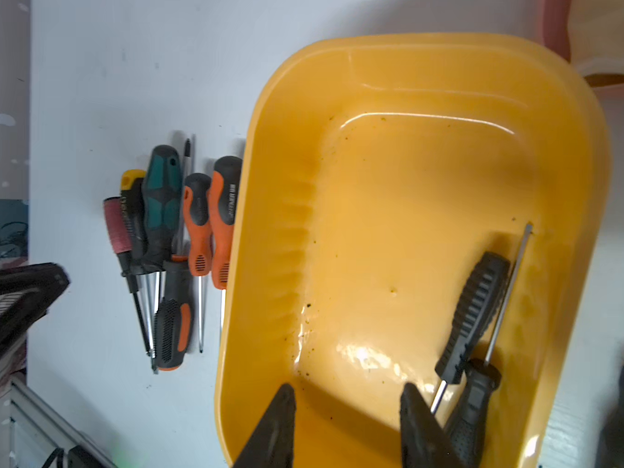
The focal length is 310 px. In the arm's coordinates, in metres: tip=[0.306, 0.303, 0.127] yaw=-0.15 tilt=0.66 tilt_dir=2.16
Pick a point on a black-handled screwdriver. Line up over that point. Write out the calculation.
Black-handled screwdriver: at (466, 423)
Going straight down, the gripper lands at: (427, 312)
Error right in the picture ≈ 0.025 m
Error up in the picture ≈ -0.049 m
Picture right, in the arm's axes = (cos(yaw), sin(yaw)) = (cos(-0.15), sin(-0.15)) = (0.989, -0.149)
Picture up, in the arm's axes = (-sin(yaw), cos(yaw)) = (0.149, 0.989)
Move = error right × picture right + error up × picture up = 0.025 × (0.989, -0.149) + (-0.049) × (0.149, 0.989) = (0.017, -0.052) m
Target = tip + move = (0.306, 0.303) + (0.017, -0.052) = (0.323, 0.251) m
Length of the move = √(0.017² + (-0.052)²) = 0.055 m
Already lined up (within 0.02 m)? 0.055 ≥ 0.02, so no
